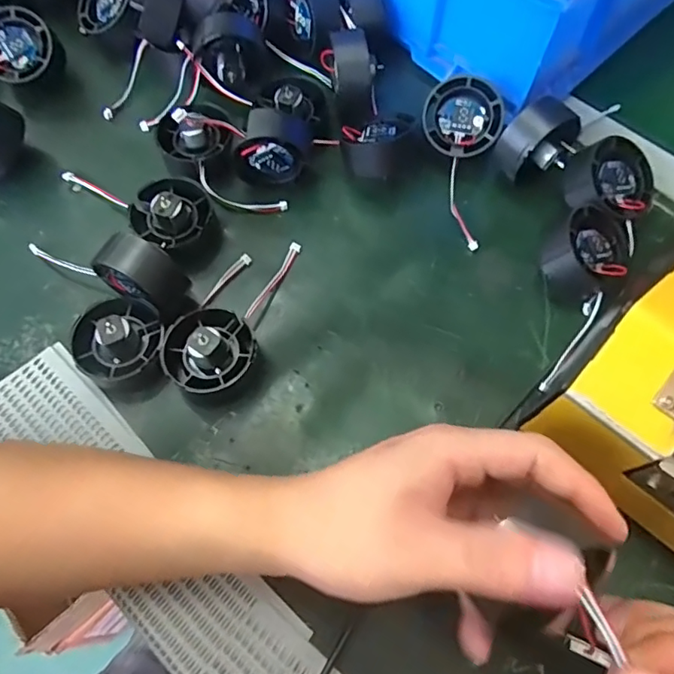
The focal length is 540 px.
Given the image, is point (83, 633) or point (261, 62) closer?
point (261, 62)

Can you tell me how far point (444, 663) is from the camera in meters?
0.27

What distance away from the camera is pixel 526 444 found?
0.22m

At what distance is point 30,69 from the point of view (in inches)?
15.76

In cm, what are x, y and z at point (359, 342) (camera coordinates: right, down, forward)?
(1.4, 0.3, 33.1)

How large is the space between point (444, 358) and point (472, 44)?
0.744 ft

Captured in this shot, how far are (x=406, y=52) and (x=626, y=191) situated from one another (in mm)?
194

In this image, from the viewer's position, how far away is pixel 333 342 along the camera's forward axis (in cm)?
33.1

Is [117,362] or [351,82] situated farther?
[351,82]

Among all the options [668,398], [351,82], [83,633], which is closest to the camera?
[668,398]

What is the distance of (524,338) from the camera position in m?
0.33

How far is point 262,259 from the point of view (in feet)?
1.17

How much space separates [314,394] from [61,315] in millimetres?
169

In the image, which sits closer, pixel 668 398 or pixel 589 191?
pixel 668 398

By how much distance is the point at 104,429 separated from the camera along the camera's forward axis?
31.3 cm

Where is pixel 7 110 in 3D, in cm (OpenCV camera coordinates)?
(-21.1, -14.5, 34.8)

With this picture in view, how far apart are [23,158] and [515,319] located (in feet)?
1.14

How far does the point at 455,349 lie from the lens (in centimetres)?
33.1

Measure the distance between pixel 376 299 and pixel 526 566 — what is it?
203 mm

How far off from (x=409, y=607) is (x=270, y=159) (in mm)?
279

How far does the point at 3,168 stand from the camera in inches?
14.35

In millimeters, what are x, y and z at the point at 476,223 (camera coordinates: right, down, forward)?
(93, -76, 362)

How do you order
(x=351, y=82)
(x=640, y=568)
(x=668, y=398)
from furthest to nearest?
(x=351, y=82), (x=640, y=568), (x=668, y=398)
